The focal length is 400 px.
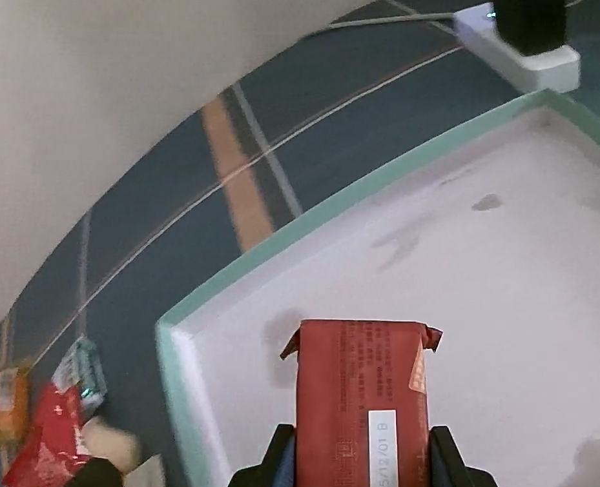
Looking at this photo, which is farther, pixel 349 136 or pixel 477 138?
pixel 349 136

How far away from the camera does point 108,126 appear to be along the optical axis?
415 mm

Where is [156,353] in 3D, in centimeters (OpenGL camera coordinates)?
(-10.9, -7.7, -27.6)

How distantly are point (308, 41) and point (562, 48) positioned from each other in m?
0.277

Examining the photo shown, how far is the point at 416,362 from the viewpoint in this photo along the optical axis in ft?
0.350

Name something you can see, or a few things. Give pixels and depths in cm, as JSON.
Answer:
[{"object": "tray", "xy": [545, 289], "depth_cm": 17.0}, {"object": "dark red wrapped bar", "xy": [361, 425], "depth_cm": 9.5}, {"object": "black plug", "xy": [529, 25], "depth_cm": 20.2}]

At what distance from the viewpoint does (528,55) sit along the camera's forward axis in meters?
0.224

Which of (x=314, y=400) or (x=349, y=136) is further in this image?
(x=349, y=136)

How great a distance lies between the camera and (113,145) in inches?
17.07

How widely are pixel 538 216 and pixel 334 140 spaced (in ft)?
0.529

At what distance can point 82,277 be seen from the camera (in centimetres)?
39.3

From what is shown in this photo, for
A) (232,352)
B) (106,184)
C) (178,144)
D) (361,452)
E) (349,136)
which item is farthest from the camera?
(106,184)

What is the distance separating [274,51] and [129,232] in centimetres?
25.5

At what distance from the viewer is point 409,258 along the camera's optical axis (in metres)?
0.215

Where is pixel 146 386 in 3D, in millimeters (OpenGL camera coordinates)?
(-117, -99, -266)

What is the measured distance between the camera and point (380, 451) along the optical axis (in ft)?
0.298

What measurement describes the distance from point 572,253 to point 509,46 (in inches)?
6.53

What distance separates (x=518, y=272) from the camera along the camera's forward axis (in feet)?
0.595
